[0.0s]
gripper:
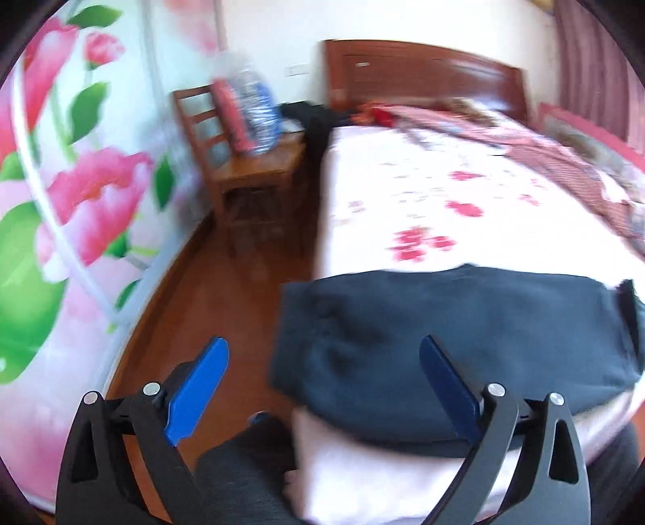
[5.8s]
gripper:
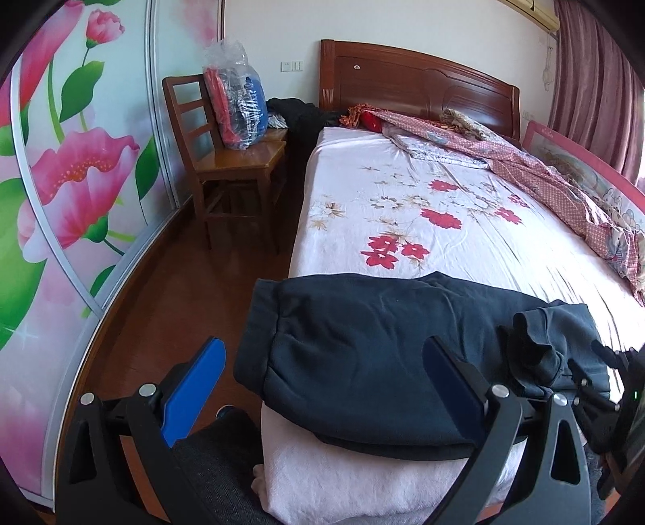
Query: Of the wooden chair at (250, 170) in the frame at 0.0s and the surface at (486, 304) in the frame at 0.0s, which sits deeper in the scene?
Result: the wooden chair at (250, 170) in the frame at 0.0s
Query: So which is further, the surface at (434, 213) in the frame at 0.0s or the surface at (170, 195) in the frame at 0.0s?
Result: the surface at (170, 195) in the frame at 0.0s
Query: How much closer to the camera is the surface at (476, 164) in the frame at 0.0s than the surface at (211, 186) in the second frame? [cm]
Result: 69.9 cm
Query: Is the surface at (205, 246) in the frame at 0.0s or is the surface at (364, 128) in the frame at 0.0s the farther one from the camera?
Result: the surface at (205, 246) in the frame at 0.0s
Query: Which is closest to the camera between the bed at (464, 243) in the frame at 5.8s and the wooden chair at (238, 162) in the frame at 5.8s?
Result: the bed
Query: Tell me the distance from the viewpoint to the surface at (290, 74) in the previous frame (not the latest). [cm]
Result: 140.8 cm
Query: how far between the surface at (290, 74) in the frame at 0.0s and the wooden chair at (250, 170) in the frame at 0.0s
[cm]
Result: 123.3 cm
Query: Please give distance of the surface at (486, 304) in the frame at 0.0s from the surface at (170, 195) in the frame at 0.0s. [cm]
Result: 135.3 cm
